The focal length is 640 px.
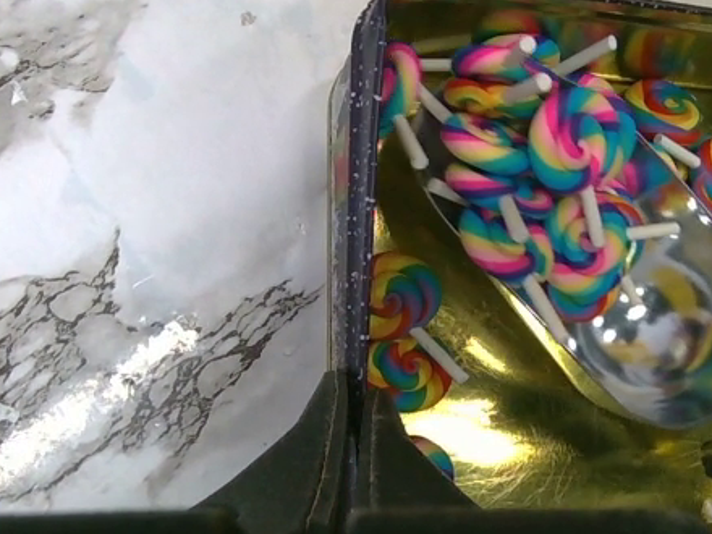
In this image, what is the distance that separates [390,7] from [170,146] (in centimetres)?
7.3

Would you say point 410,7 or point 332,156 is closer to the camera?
point 410,7

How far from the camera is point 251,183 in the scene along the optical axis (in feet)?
0.62

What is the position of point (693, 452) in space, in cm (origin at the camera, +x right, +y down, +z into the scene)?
(11.3, 6.2, 20.0)

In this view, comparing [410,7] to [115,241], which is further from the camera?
[115,241]

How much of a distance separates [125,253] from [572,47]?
5.32 inches

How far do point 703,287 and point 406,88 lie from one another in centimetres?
10.0

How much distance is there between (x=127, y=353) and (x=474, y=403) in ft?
0.34

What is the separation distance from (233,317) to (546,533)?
161 millimetres

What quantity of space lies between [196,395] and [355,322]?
2.73 inches

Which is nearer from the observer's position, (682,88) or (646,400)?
(646,400)

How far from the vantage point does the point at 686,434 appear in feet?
0.65

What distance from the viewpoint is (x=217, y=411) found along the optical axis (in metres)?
0.18

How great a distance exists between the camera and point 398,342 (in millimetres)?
179

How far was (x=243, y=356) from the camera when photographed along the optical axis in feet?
0.61

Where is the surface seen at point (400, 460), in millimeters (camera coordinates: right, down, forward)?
(7, 29, 94)

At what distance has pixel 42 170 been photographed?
0.18m

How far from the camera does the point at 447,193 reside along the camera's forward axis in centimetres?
17.0

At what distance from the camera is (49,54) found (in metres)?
0.18

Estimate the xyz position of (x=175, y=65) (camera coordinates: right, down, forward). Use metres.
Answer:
(-0.051, -0.056, 0.187)

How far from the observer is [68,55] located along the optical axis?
0.18 m
